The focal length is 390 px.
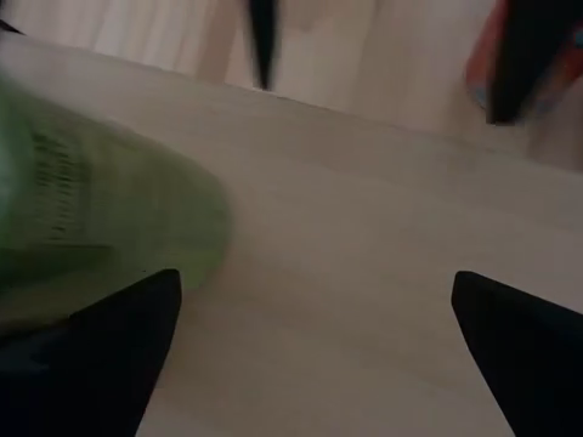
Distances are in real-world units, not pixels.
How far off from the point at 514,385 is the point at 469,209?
0.080 meters

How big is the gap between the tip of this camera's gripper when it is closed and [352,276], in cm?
5.1

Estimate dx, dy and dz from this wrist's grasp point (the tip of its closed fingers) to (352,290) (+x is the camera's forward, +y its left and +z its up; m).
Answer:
(0.048, -0.016, -0.009)

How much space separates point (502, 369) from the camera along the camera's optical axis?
8.8 cm

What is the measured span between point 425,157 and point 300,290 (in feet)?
0.240

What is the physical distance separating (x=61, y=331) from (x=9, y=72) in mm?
201

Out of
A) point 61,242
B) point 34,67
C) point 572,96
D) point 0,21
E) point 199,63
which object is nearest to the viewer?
point 61,242

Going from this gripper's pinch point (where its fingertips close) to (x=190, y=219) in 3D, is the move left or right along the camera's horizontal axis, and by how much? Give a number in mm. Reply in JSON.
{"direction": "left", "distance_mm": 47}

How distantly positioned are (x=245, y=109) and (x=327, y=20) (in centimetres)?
19.0

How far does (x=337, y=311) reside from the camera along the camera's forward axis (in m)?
0.158

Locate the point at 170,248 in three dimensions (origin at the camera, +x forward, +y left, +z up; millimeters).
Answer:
(142, 44, -11)

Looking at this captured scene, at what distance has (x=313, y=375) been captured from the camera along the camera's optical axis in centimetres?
15.8

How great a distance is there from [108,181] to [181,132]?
0.243ft

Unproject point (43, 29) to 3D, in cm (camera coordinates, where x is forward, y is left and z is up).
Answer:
(37.9, 24.4, 18.5)

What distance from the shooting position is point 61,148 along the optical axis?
9.6 centimetres

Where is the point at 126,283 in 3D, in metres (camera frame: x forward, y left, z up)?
(0.131, 0.055, -0.022)

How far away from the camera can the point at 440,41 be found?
0.979 feet

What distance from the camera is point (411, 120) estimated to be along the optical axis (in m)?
0.297

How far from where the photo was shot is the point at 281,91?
0.322 meters

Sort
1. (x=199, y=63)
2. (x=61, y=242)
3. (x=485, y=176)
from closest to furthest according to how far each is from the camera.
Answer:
(x=61, y=242) < (x=485, y=176) < (x=199, y=63)

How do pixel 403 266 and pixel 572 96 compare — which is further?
pixel 572 96

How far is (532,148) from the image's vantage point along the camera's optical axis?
10.95 inches

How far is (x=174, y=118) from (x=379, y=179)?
0.319 feet

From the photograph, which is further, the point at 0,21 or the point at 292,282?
the point at 0,21

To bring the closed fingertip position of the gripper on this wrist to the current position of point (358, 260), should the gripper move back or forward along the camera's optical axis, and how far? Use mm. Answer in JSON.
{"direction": "forward", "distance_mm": 48}

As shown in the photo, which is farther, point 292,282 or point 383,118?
point 383,118

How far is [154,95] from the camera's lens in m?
0.185
